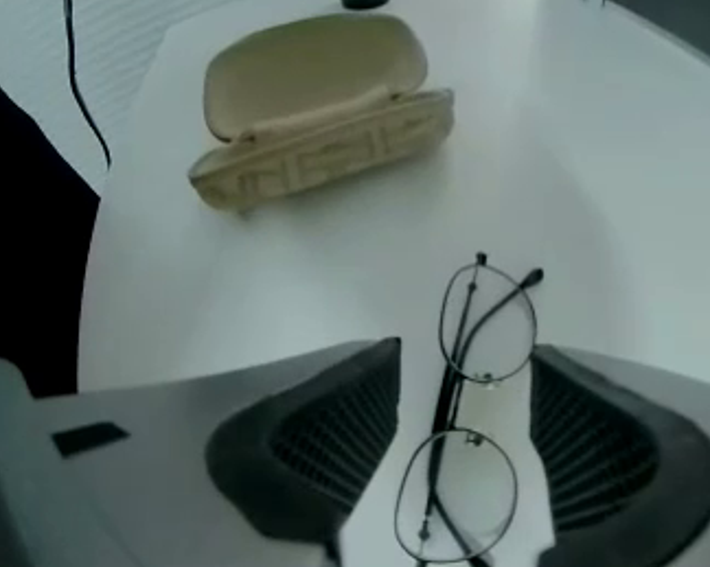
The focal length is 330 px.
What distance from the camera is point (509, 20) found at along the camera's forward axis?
254 millimetres

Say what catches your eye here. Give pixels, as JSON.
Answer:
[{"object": "open case", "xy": [316, 121]}, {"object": "glasses", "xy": [461, 493]}]

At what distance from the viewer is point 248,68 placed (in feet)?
0.70

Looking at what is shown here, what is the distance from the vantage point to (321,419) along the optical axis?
3.26 inches

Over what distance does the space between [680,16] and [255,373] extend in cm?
44.4

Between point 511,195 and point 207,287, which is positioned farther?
point 207,287

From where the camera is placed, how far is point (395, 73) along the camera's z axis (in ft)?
0.70

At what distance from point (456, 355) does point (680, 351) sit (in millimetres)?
111

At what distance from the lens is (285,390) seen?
0.08m

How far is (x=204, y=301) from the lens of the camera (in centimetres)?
20.4

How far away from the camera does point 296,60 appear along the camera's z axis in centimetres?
21.3

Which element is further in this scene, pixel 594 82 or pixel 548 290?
pixel 594 82

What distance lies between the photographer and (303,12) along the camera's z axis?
0.36 m

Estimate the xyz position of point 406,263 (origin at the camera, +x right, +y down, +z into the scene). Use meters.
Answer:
(0.027, -0.010, 0.177)

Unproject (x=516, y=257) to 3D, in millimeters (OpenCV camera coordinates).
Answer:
(83, -11, 160)

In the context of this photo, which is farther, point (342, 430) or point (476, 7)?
point (476, 7)

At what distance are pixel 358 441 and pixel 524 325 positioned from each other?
0.09 meters

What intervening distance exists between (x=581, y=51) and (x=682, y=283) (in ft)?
0.81
